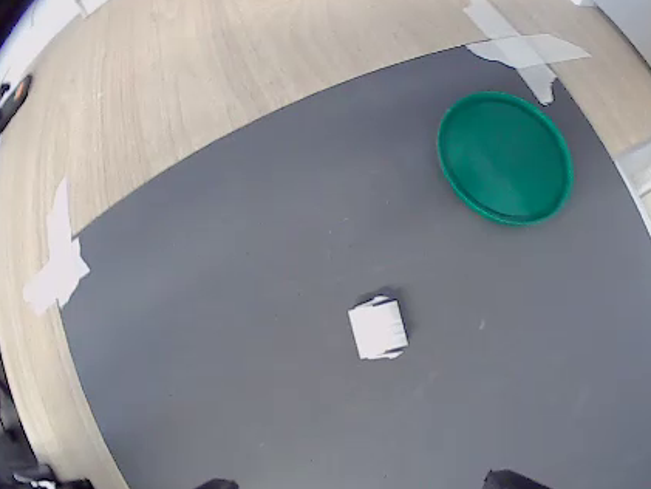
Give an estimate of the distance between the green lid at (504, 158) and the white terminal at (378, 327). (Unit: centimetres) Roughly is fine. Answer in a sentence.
Measured point to point, the green lid at (504, 158) and the white terminal at (378, 327) are 12 cm apart.
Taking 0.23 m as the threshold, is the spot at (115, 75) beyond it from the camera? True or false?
True.
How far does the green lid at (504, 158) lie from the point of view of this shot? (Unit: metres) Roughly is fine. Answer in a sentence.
The depth of the green lid at (504, 158) is 0.24 m.
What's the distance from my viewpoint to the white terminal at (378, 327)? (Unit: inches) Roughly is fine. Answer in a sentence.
The estimated depth of the white terminal at (378, 327) from the camera is 8 in.
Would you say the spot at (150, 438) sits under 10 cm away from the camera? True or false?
False.
